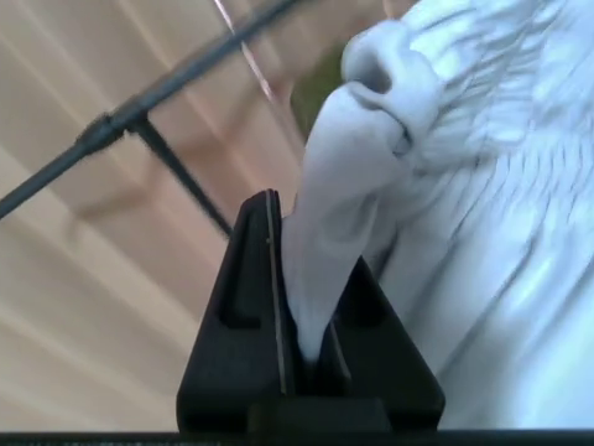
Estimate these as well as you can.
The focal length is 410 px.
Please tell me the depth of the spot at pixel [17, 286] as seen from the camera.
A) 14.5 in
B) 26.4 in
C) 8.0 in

B

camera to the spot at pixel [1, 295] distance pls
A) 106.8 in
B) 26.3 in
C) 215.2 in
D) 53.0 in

B

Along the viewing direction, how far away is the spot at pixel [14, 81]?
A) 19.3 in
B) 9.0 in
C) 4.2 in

A

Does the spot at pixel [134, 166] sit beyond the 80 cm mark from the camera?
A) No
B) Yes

A

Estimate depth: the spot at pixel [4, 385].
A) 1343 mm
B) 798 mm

B

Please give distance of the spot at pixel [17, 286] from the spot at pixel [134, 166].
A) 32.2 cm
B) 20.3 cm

A

